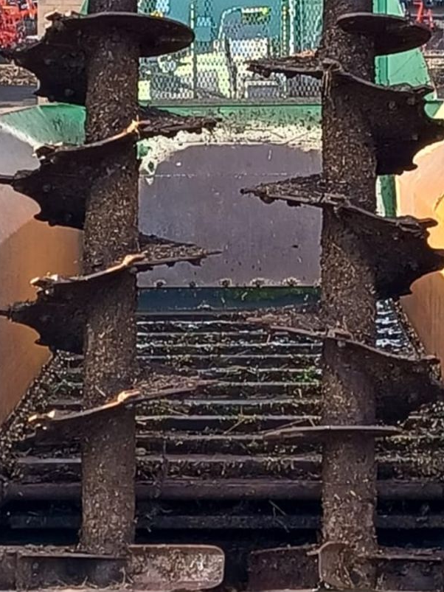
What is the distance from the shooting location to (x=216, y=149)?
7239mm

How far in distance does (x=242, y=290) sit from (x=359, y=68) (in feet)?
9.32

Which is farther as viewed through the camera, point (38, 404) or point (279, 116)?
point (279, 116)

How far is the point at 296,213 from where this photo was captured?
713 cm

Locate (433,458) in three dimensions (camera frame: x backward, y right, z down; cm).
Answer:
(-467, 54, 42)

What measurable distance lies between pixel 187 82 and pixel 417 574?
12.8 ft

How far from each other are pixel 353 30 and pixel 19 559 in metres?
1.42

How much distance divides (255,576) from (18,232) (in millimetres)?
1626

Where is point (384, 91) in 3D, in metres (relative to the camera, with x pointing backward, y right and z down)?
(-4.16, 0.37, -0.46)

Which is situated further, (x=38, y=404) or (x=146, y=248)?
(x=38, y=404)

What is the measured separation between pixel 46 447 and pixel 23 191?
847 millimetres

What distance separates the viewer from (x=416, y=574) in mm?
4236

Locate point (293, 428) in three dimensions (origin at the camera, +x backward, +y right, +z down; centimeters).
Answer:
(-406, 16, 30)

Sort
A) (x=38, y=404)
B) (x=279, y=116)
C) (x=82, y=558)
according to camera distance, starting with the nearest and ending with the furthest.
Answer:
(x=82, y=558) → (x=38, y=404) → (x=279, y=116)

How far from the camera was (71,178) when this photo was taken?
13.9 ft

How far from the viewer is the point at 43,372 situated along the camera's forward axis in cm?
560

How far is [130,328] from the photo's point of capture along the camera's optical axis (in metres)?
4.20

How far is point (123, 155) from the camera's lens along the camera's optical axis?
4.18m

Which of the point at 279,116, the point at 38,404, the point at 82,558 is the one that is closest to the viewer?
the point at 82,558

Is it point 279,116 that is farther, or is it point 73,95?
point 279,116

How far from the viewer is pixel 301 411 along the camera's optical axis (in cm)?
521

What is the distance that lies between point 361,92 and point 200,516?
3.91ft

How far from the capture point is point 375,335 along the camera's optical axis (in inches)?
166
